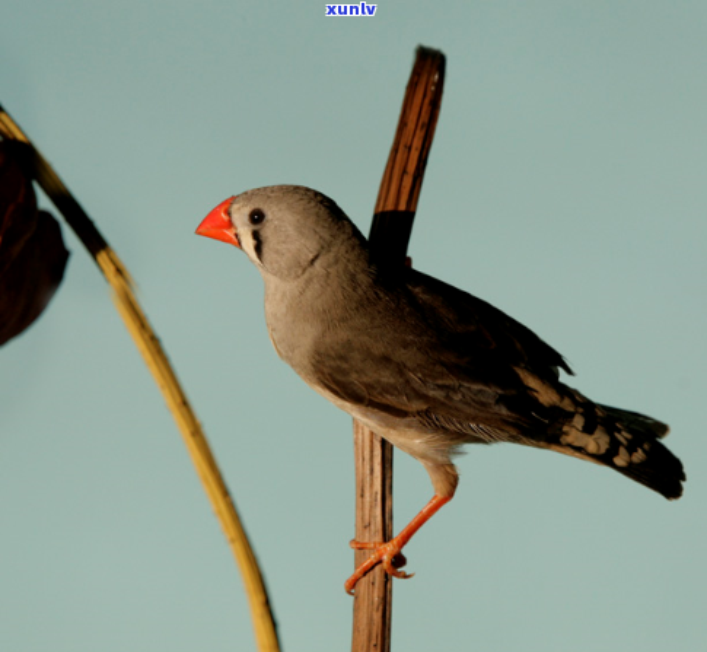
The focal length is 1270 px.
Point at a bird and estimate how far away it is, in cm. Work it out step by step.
Location: (420, 356)
Edges: (206, 220), (678, 496)
Size in the image = sqrt((678 - 206)^2 + (496 - 220)^2) = 547 px
Real size ≈ 10.3 cm
Distance = focal length * real size / size in the image = 1270 * 10.3 / 547 = 23.9 cm
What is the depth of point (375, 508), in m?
0.24
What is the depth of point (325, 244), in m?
0.24
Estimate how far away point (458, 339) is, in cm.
24.0
